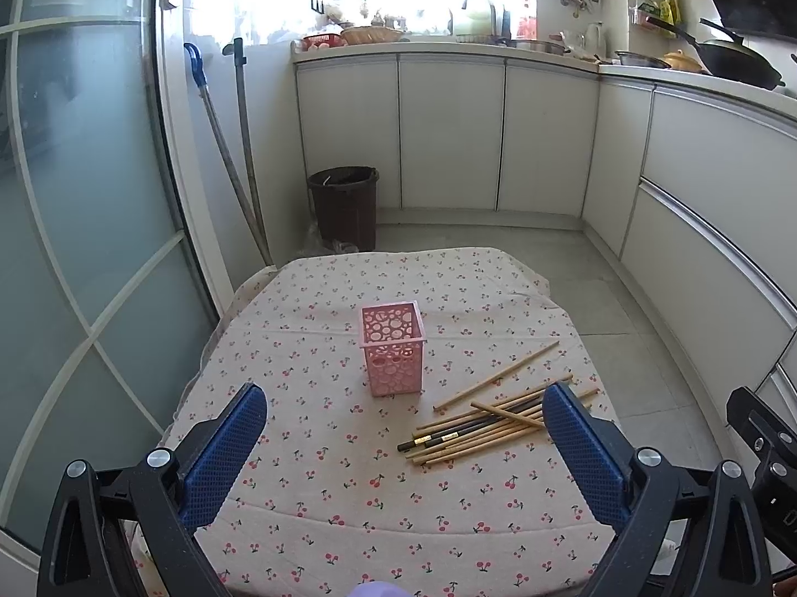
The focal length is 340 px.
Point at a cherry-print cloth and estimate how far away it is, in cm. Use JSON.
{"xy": [324, 511], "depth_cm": 30.5}
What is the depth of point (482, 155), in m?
1.259
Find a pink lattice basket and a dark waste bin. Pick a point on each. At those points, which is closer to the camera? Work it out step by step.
Pink lattice basket: pixel (386, 364), depth ≈ 40.3 cm
Dark waste bin: pixel (343, 192), depth ≈ 109.1 cm
Compare the depths: 40.3 < 109.1
Answer: pink lattice basket
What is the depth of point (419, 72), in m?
1.077
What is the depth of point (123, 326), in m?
0.328
